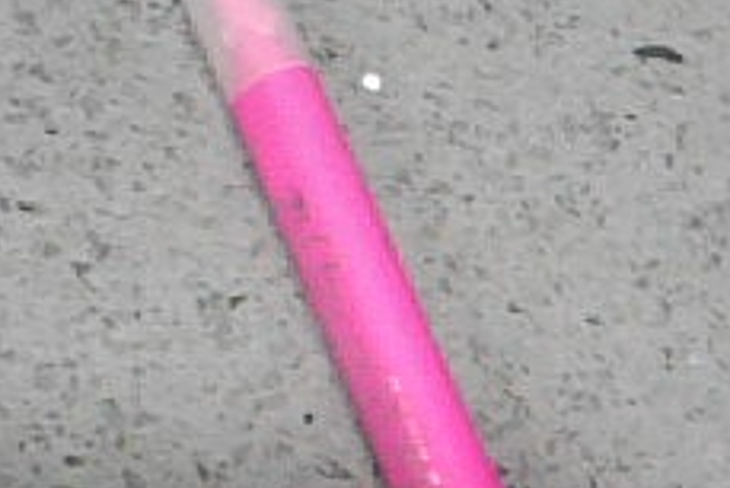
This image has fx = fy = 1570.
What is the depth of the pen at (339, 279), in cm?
24.0
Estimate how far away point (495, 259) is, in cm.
26.3
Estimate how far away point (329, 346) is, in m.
0.244
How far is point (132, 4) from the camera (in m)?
0.257
